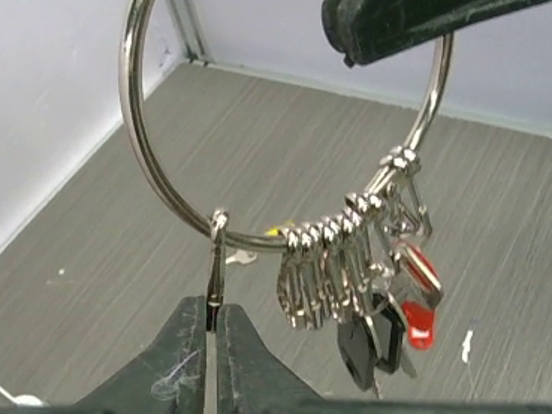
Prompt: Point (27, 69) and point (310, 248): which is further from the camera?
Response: Point (27, 69) is farther.

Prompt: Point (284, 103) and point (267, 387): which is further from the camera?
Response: Point (284, 103) is farther.

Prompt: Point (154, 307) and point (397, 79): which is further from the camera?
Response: Point (397, 79) is farther.

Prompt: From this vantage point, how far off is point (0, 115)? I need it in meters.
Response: About 0.71 meters.

